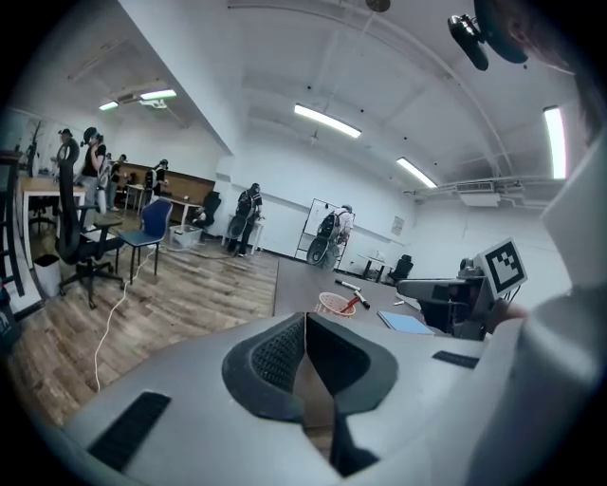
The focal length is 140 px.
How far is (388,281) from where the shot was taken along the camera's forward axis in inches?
163.75

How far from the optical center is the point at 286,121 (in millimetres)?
2824

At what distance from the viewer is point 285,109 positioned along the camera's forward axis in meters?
2.447

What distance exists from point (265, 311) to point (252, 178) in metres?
3.101

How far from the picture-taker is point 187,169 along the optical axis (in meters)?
2.971

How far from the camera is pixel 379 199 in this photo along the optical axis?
3.876 m

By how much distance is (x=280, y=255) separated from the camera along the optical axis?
3739mm

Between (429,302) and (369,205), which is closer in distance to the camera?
(429,302)

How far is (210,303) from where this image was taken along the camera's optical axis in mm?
1219

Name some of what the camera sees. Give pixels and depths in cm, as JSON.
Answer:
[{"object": "holder", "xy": [334, 304], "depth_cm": 33.7}]

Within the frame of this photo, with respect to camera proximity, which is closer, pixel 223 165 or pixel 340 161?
pixel 223 165

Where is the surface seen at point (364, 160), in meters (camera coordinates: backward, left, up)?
(-3.424, -1.639, 2.231)

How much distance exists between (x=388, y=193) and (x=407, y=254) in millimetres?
2129

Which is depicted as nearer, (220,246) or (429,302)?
(429,302)

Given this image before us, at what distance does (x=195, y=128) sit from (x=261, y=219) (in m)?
3.362

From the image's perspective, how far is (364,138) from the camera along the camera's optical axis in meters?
2.689

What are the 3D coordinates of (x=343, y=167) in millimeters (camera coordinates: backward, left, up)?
(-3582, -1077, 2059)

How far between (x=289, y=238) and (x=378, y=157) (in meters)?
3.151
